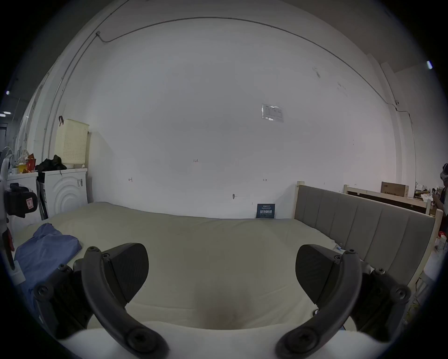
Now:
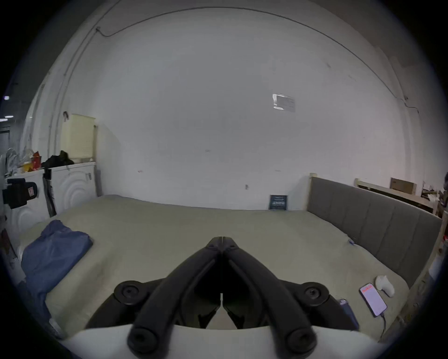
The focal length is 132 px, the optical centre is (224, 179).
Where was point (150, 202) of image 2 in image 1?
[139, 210]
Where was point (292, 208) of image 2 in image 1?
[279, 216]
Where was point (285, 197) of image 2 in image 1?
[273, 205]
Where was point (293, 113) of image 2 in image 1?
[281, 123]
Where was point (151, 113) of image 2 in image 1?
[142, 121]
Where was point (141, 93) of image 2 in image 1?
[133, 101]
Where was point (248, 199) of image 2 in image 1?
[235, 208]
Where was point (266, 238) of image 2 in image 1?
[251, 246]
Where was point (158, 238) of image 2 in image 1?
[144, 244]
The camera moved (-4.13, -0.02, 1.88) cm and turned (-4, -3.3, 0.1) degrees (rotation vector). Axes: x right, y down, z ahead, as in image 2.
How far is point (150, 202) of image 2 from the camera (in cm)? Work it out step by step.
Match in image 1: (139, 210)
Lens distortion: too large to triangulate
Depth by eye: about 107.8 cm
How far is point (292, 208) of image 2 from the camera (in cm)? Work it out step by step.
Match in image 1: (279, 216)
Lens distortion: too large to triangulate
Depth by eye: about 114.3 cm
